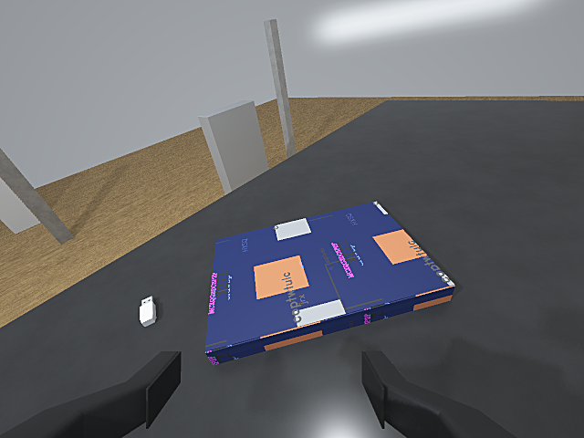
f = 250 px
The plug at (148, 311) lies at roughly 11.5 inches from the camera.
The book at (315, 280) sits 10.8 inches from the camera.
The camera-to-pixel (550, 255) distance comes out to 11.1 inches.
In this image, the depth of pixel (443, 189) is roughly 16.5 inches.
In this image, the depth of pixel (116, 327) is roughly 11.6 inches.
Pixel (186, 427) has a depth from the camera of 8.0 inches.
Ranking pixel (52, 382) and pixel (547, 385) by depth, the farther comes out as pixel (52, 382).
